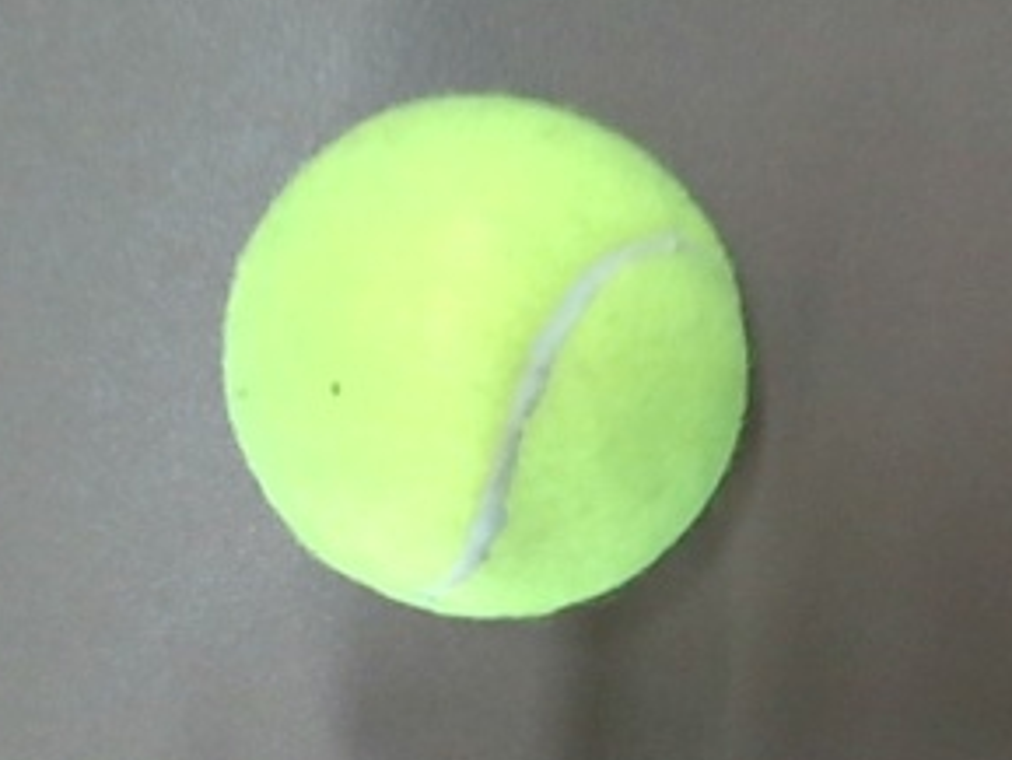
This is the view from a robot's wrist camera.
The camera is separated from the ball at column 491, row 348 by 156 millimetres.
The width of the ball at column 491, row 348 is 65 millimetres.
